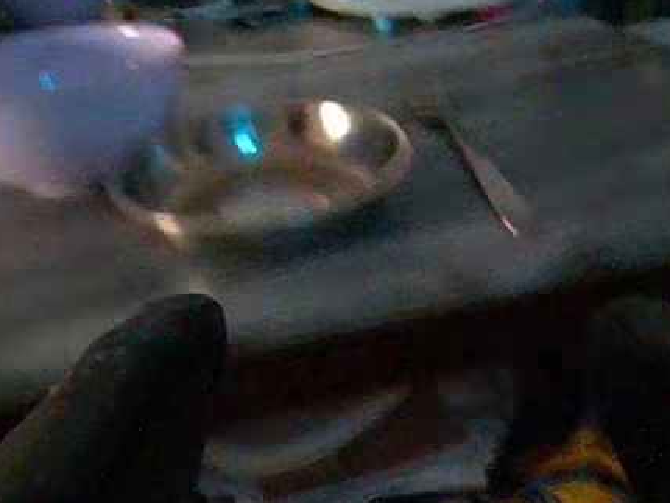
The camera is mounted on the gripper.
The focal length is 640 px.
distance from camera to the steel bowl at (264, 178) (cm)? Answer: ~33.6 centimeters
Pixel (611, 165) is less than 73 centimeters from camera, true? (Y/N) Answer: Y
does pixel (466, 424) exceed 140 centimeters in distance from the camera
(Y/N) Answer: N
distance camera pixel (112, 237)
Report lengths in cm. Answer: ~30.7 centimeters
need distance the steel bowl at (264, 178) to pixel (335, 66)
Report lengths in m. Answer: ~0.213 meters
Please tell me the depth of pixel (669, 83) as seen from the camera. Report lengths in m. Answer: ~0.424 meters
